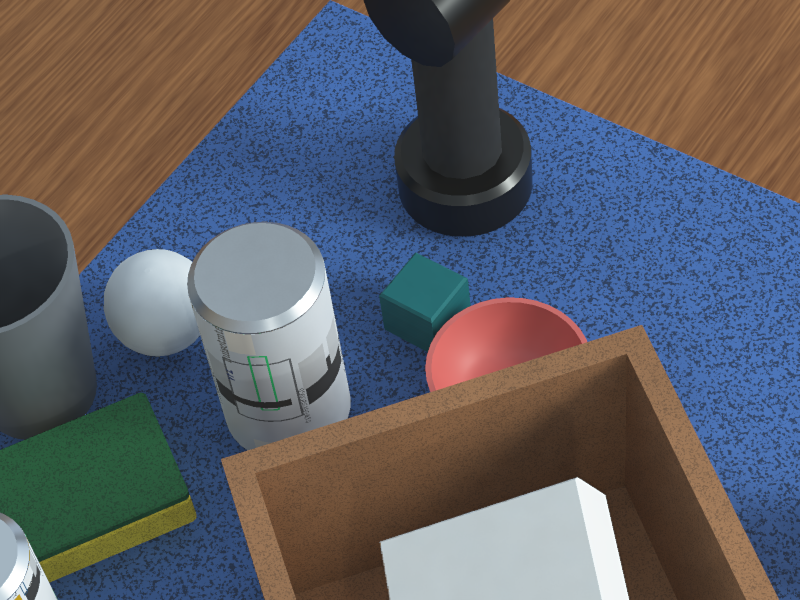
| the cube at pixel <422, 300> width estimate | 4.6 cm |
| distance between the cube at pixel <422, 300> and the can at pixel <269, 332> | 12.9 cm |
